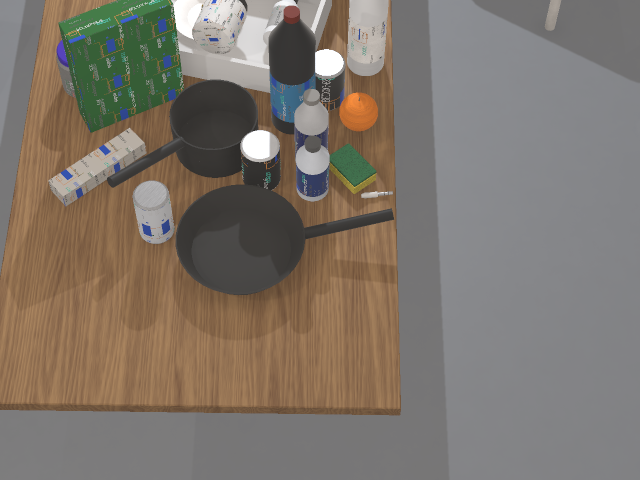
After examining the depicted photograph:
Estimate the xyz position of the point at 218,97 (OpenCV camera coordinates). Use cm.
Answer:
(-20.1, -28.2, 259.0)

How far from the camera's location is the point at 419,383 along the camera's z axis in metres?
3.07

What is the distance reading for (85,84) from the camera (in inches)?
97.44

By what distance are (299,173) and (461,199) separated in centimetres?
98.1

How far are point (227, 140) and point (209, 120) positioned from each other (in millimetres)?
62

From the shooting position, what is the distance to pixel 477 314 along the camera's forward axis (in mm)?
3174

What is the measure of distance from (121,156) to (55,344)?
40.1 cm

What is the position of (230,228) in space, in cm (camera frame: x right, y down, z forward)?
(-16.9, -2.2, 247.5)

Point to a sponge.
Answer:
(351, 168)

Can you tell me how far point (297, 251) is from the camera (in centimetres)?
242.1

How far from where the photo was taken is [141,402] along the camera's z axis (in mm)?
2287

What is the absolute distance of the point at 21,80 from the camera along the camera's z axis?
3.55 meters

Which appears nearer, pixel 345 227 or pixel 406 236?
pixel 345 227

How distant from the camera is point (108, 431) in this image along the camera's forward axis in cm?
300.3

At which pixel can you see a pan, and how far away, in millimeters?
(249, 238), 2464 millimeters

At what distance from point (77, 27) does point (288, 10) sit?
0.39m

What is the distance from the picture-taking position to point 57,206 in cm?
250.3

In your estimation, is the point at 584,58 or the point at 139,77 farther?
the point at 584,58
